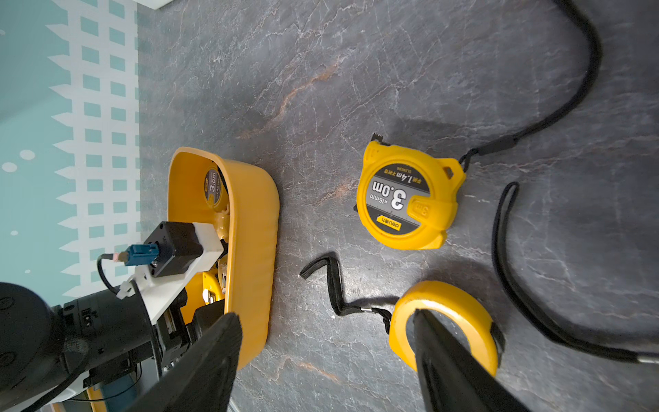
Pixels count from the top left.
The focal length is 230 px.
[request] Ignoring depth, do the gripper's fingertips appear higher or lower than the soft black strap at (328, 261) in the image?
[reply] The gripper's fingertips are lower in the image.
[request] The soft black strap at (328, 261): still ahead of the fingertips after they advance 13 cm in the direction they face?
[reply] no
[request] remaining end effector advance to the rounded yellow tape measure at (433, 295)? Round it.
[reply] The forward offset of the rounded yellow tape measure at (433, 295) from the gripper's fingertips along the approach axis is 4 cm.
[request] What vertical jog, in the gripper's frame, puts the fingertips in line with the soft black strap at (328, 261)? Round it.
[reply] The TCP, moving up or down in the gripper frame to center on the soft black strap at (328, 261), needs to go 6 cm down.
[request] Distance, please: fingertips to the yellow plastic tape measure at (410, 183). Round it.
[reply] Measured from the fingertips, the yellow plastic tape measure at (410, 183) is 9 cm away.
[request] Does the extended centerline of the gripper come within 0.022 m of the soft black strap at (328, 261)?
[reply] no
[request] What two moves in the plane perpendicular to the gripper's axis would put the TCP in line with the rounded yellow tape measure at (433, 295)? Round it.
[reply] The alignment correction needed for the rounded yellow tape measure at (433, 295) in the gripper's frame is 6 cm to the right and 2 cm down.
